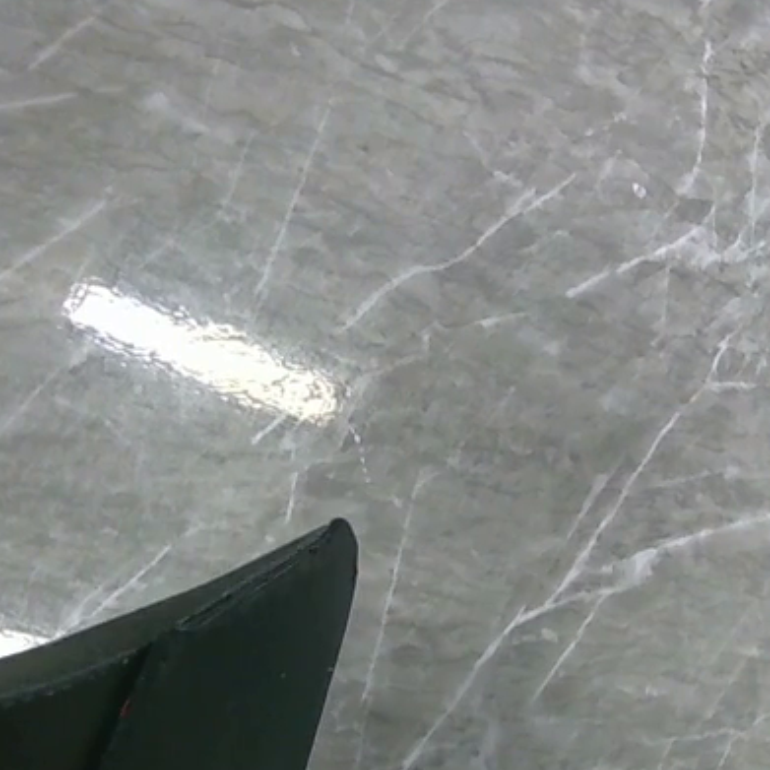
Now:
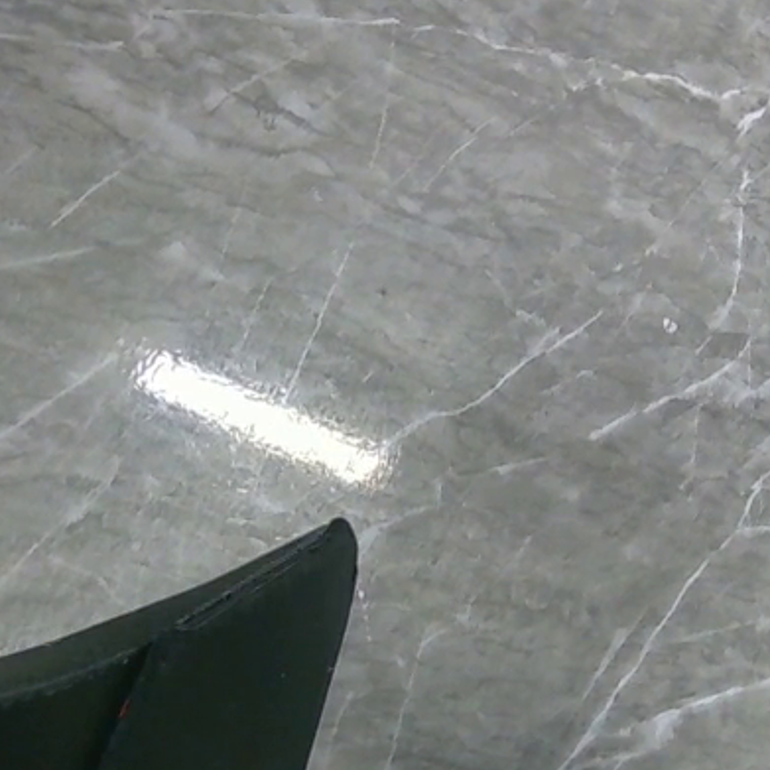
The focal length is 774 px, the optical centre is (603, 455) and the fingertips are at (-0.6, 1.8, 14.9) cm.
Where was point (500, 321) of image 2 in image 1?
[478, 180]
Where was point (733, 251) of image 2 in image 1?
[698, 120]
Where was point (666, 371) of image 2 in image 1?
[637, 233]
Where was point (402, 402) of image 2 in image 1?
[388, 257]
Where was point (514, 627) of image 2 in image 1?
[502, 471]
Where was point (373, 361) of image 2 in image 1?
[358, 216]
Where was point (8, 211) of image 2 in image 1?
out of view
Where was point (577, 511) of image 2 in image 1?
[557, 363]
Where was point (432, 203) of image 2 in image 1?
[408, 63]
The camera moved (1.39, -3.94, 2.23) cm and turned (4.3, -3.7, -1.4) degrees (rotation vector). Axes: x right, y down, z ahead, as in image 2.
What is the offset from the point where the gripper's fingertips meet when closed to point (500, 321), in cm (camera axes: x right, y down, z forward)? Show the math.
In image 1: (478, 180)
Lens distortion: small
Without the rotation = (478, 180) rotated by (-4.3, 3.7, 1.4) degrees = (537, 243)
Shift in y = 243 - 321 = -78 px
Pixels from centre = 243 - 455 = -212 px
Depth = (focal length * move down - pixels from centre * move ahead) / shift = (774 * (-3.94) - (-212) * 2.23) / (-78) = (-3049.56 - (-472.76)) / (-78) = -2576.8 / (-78) = 33.0 cm
Right of the camera = (x - centre x) * depth / focal length = (500 - 603) * 33.0 / 774 = -4.4 cm
Down from the camera = (y - centre y) * depth / focal length = (321 - 455) * 33.0 / 774 = -5.7 cm
From the fingertips = (right, down, depth) - fingertips = (-4.4, -5.7, 33.0) - (-0.6, 1.8, 14.9) = (-3.8, -7.5, 18.1) cm
If I closed now, would that point be between the fingertips? no
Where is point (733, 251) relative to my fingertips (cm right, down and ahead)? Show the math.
In image 1: (698, 120)
Lens distortion: small
Without the rotation = (698, 120) rotated by (-4.3, 3.7, 1.4) degrees = (753, 187)
Shift in y = 187 - 251 = -64 px
Pixels from centre = 187 - 455 = -268 px
Depth = (focal length * move down - pixels from centre * move ahead) / shift = (774 * (-3.94) - (-268) * 2.23) / (-64) = (-3049.56 - (-597.64)) / (-64) = -2451.92 / (-64) = 38.3 cm
Right of the camera = (x - centre x) * depth / focal length = (733 - 603) * 38.3 / 774 = 6.4 cm
Down from the camera = (y - centre y) * depth / focal length = (251 - 455) * 38.3 / 774 = -10.1 cm
From the fingertips = (right, down, depth) - fingertips = (6.4, -10.1, 38.3) - (-0.6, 1.8, 14.9) = (7.0, -11.9, 23.4) cm
If I closed now, would that point be between the fingertips? no
